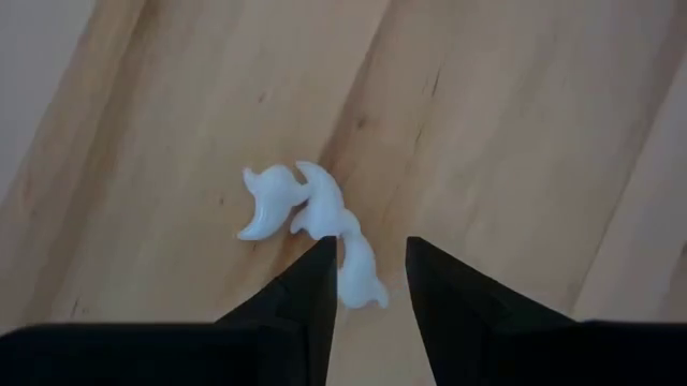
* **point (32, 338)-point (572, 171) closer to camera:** point (32, 338)
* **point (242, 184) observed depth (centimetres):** 13.2
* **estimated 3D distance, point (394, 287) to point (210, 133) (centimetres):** 9.5
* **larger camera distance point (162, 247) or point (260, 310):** point (162, 247)
